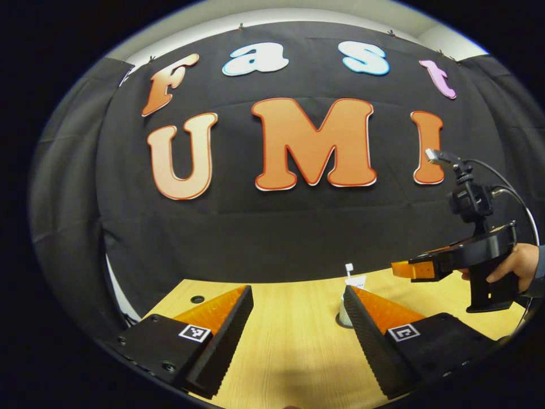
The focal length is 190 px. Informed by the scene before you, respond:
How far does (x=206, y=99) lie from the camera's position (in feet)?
1.684

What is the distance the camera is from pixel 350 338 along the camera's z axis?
30.9 centimetres

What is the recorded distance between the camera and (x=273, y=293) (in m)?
0.562

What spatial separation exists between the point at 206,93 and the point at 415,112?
0.764 metres

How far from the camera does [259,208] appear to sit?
0.566 metres

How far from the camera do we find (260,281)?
0.624 m

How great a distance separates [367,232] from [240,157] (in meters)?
0.504

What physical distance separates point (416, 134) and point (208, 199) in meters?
0.780

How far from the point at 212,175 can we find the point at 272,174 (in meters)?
0.196

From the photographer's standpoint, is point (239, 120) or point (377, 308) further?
point (239, 120)

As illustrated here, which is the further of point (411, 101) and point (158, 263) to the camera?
point (158, 263)

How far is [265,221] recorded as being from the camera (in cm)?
57.2

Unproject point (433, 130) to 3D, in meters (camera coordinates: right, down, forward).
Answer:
(0.597, -0.333, 0.432)

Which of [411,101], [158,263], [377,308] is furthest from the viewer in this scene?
[158,263]

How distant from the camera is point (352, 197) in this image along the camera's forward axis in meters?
0.533

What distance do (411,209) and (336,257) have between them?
348mm

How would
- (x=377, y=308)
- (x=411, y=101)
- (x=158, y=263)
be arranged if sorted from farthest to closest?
(x=158, y=263) → (x=411, y=101) → (x=377, y=308)

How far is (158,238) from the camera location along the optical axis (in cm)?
62.2

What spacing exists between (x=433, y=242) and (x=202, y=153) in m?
0.991

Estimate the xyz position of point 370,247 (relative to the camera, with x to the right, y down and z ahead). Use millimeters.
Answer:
(346, 175, 560)

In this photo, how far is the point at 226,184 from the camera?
0.561m

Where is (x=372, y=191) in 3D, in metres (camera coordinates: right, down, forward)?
(0.320, -0.049, 0.522)

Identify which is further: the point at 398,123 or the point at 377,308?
the point at 398,123
